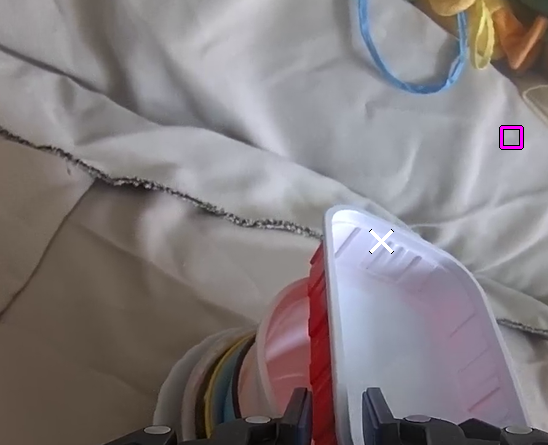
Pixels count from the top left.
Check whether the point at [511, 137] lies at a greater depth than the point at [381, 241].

yes

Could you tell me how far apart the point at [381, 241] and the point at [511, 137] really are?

44.5 cm

